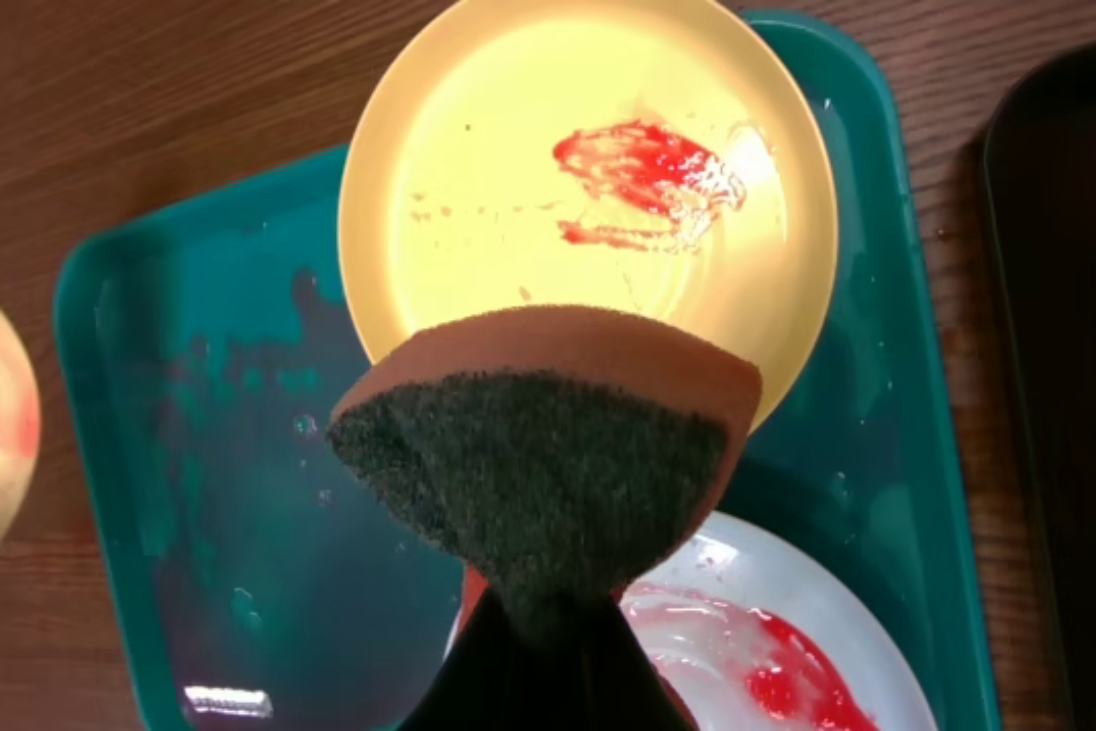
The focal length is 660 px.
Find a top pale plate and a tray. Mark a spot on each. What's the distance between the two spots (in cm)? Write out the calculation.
Top pale plate: at (588, 156), depth ≈ 24.5 cm
Tray: at (286, 599), depth ≈ 33.5 cm
Gap in the image plane ≈ 24.6 cm
Depth gap = 33.5 − 24.5 = 9.0 cm
Total distance = √(gap in the image plane² + depth gap²) = √(24.6² + 9.0²) = 26.2 cm
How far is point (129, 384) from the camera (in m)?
0.360
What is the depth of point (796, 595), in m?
0.235
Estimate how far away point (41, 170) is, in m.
0.372
